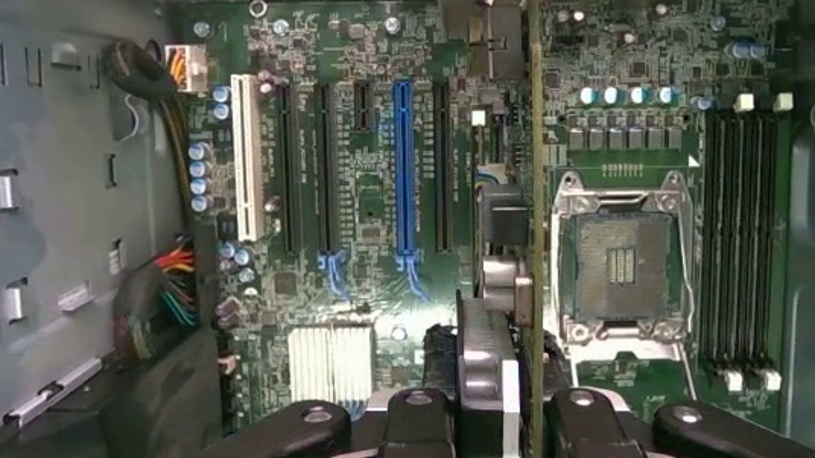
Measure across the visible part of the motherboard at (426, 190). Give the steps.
Actual size ≈ 31.6 cm
Edge pixels: (193, 190), (786, 190)
Apparent size = 786 - 193 = 593 px
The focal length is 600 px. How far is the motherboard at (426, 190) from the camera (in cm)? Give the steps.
Distance = focal length × actual size / apparent size = 600 × 31.6 / 593 = 32.0 cm
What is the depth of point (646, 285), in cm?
32.4
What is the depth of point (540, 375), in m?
0.111
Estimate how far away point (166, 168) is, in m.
0.309
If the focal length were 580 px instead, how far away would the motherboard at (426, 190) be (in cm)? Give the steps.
Distance = focal length × actual size / apparent size = 580 × 31.6 / 593 = 30.9 cm
